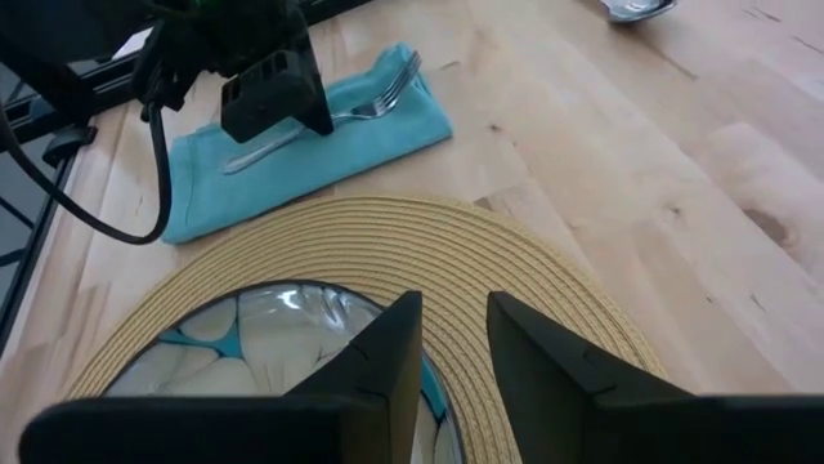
With respect to the fork located at (x=379, y=107), the fingertips show up on the right side of the frame.
Since the napkin located at (x=219, y=199) won't move, the fork located at (x=379, y=107) must go to the left in the image to meet it.
Vertical direction in the photo, the fork located at (x=379, y=107) to the napkin located at (x=219, y=199): down.
